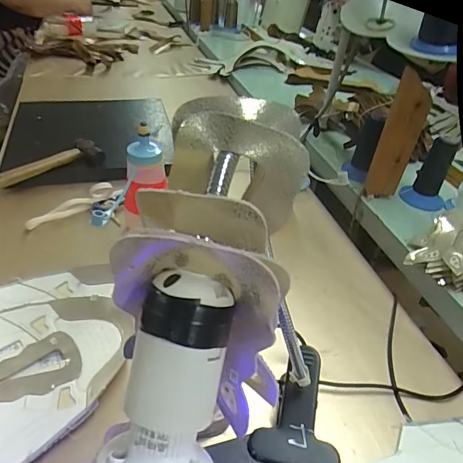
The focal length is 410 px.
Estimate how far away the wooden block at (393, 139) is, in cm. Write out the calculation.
Opposite edges: (415, 69), (369, 196)
Physical size ~ 20.3 cm
Size in pixels = sqrt((415 - 369)**2 + (196 - 69)**2) = 135 px
Depth = focal length * physical size / size in pixels = 410 * 20.3 / 135 = 61.7 cm
